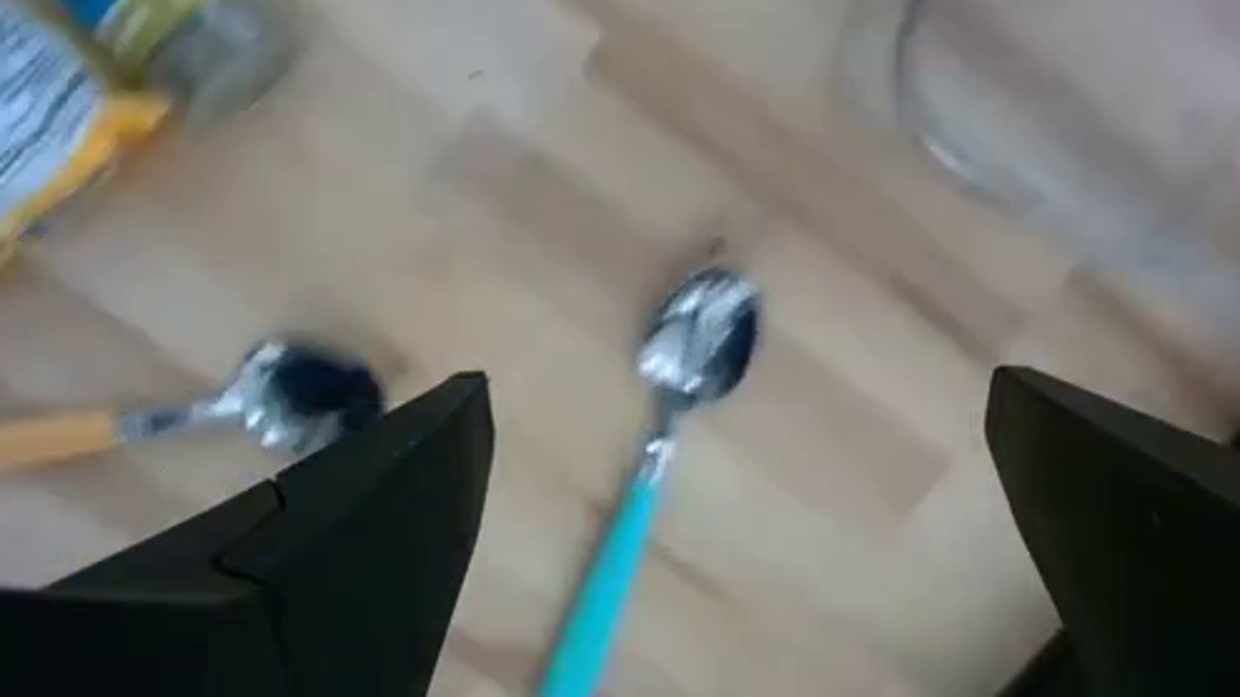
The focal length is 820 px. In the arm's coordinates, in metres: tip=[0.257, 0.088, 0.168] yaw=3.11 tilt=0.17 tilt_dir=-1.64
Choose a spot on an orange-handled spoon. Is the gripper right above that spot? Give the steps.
Orange-handled spoon: pixel (126, 427)
Where the gripper would land: (712, 235)
Gap right in the picture ≈ -0.204 m
Gap up in the picture ≈ -0.064 m
Picture right, in the arm's axes = (cos(yaw), sin(yaw)) = (cos(3.11), sin(3.11)) = (-1.000, 0.032)
Picture up, in the arm's axes = (-sin(yaw), cos(yaw)) = (-0.032, -1.000)
Move = gap right × picture right + gap up × picture up = -0.204 × (-1.000, 0.032) + (-0.064) × (-0.032, -1.000) = (0.206, 0.057) m
New position = tip + move = (0.257, 0.088) + (0.206, 0.057) = (0.463, 0.145) m
Distance to move = √(0.206² + 0.057²) = 0.214 m
Lined up (within 0.02 m)? 0.214 ≥ 0.02, so no
